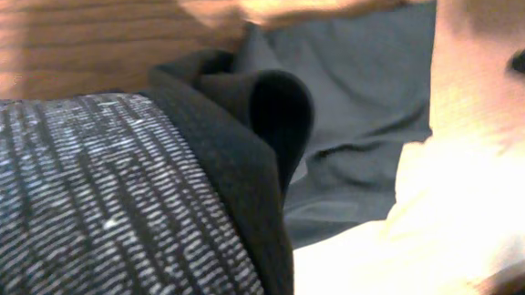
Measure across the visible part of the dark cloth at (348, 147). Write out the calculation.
Real span ≈ 20.2 cm
Edges: (331, 19), (358, 223)
Span in pixels = √((358 - 331)² + (223 - 19)²) = 206 px
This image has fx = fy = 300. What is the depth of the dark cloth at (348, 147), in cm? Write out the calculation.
Distance from the camera = focal length · real span / span in pixels = 300 · 20.2 / 206 = 29.4 cm
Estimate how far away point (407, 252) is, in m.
0.331
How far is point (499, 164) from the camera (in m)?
0.346
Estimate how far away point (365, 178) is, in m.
0.299
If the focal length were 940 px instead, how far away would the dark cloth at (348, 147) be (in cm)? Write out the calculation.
Distance from the camera = focal length · real span / span in pixels = 940 · 20.2 / 206 = 92.2 cm
